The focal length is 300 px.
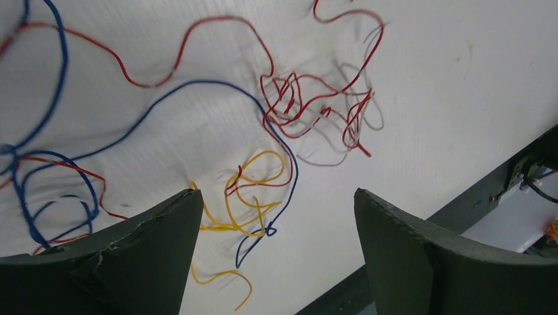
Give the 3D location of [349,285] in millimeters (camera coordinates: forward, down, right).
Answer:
(407, 179, 99)

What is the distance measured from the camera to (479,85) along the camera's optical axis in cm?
30.9

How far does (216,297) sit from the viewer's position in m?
0.283

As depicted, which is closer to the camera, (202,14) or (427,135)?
(202,14)

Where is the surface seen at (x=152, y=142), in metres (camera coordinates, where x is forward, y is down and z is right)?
(0.179, -0.009, -0.077)

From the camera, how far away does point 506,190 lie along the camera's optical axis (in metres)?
0.504

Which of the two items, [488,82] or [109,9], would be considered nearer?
[109,9]

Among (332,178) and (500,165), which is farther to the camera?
(500,165)

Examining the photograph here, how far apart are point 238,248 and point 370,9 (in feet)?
0.710

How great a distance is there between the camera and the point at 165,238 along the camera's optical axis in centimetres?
10.3

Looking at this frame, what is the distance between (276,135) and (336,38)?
7.9 cm

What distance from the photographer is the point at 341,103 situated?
0.232 meters

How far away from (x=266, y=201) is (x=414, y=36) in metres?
0.179

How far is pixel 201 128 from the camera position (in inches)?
7.42

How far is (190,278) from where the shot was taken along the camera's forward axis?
0.254 meters

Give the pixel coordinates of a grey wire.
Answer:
[358, 139]

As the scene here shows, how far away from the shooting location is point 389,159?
0.299 m

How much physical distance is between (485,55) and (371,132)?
146 millimetres
